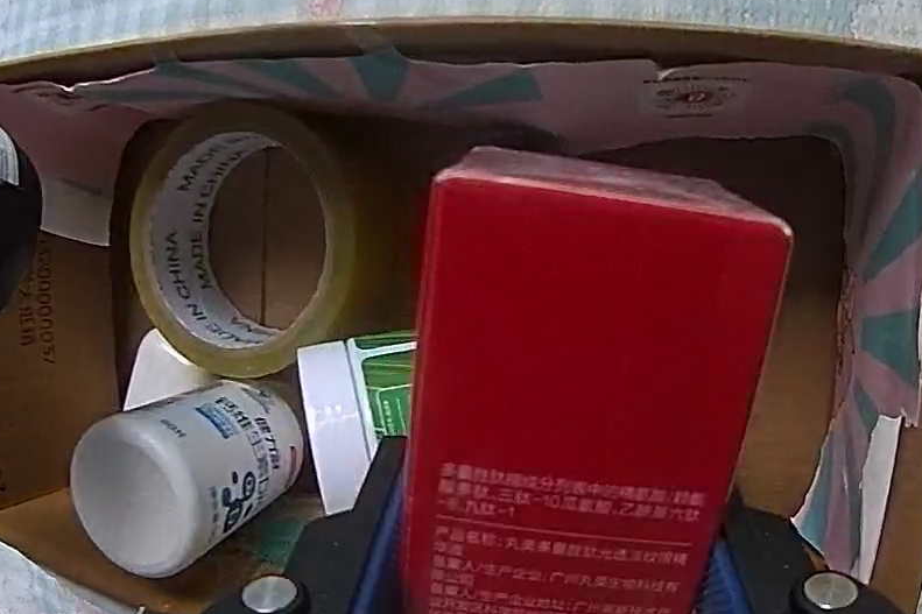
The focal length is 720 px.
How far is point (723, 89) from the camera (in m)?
0.17
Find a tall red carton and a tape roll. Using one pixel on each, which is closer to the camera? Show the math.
Tall red carton: pixel (596, 307), depth ≈ 7.7 cm
Tape roll: pixel (175, 202), depth ≈ 24.6 cm
Compare the depths: 7.7 < 24.6
Closer: tall red carton
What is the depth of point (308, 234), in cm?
26.6
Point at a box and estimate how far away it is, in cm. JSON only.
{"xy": [32, 375], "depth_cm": 23.2}
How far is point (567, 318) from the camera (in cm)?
7.8
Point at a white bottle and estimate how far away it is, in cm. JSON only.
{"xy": [162, 480], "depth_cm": 17.0}
